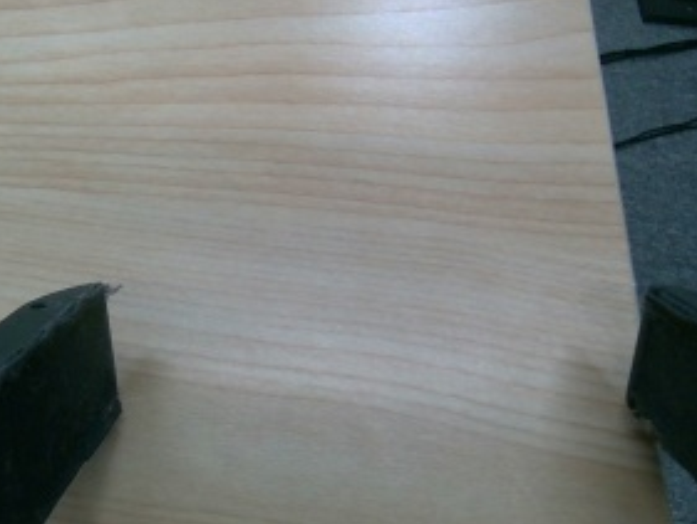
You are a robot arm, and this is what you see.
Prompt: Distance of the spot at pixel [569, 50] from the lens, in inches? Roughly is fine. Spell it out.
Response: six inches

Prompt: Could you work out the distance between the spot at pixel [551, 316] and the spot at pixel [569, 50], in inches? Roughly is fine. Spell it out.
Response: three inches

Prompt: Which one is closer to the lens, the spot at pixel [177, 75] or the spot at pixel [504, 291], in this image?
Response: the spot at pixel [504, 291]

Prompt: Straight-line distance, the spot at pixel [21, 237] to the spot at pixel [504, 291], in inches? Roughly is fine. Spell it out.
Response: four inches

